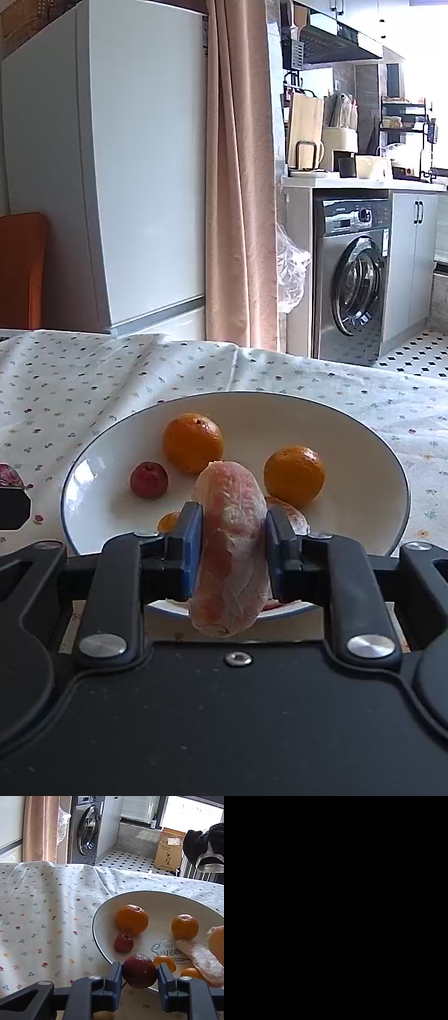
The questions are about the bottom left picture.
From the image, the width of the small red fruit @ (124, 943) is estimated at 2.5cm.
The vector from the peeled citrus segment @ (202, 959) to the dark red fruit @ (140, 971) has a length of 15.1cm.
The range from the camera to the peeled citrus segment @ (202, 959) is 27.0cm.
Seen from the camera, the white plate @ (109, 905) lies at a depth of 31.9cm.
Looking at the small red fruit @ (124, 943) and the dark red fruit @ (140, 971), the camera sits closer to the dark red fruit.
